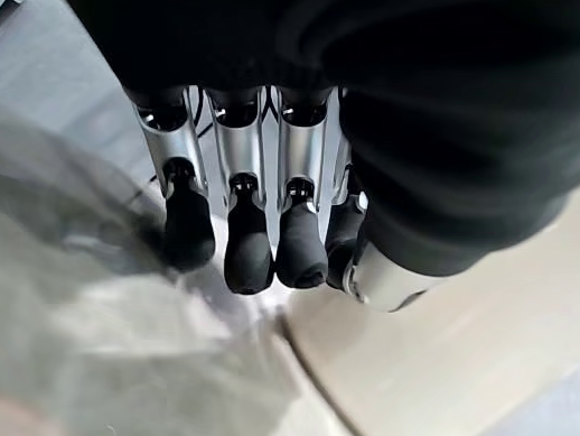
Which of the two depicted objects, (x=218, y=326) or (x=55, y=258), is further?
(x=218, y=326)

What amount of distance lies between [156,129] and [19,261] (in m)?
0.06

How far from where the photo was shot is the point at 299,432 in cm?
9.3

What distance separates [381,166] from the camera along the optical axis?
64mm

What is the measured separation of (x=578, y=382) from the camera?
0.975 ft

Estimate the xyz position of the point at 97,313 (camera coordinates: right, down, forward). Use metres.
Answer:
(-0.038, 0.019, 0.068)

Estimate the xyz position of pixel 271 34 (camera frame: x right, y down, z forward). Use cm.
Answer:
(-0.3, -2.7, 5.3)

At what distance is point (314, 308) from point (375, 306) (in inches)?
1.08

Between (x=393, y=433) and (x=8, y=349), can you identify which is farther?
(x=393, y=433)

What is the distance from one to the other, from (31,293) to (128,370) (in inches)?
0.87

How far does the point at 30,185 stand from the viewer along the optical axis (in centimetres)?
8.0

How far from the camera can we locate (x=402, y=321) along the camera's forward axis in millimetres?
111

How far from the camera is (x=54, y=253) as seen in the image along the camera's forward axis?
6.9 centimetres

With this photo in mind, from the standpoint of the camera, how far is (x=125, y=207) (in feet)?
0.35

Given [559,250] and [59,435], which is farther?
[559,250]

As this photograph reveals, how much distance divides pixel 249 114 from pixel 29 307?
7.3 cm

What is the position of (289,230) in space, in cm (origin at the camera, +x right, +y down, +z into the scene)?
(0.0, 0.5, 12.4)

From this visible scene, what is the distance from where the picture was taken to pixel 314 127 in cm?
10.6

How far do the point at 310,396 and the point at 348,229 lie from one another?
57 millimetres

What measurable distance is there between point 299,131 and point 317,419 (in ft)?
0.29

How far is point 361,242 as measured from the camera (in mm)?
94
